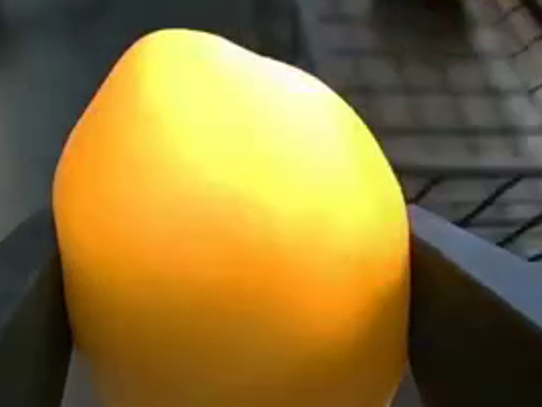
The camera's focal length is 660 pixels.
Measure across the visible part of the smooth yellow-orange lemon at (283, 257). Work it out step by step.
Actual size ≈ 4.7 cm
Edges: (61, 257), (408, 257)
Size in pixels = 408 - 61 = 347 px
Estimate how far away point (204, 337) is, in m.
0.082
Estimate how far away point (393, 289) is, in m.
0.088
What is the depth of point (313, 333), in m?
0.081
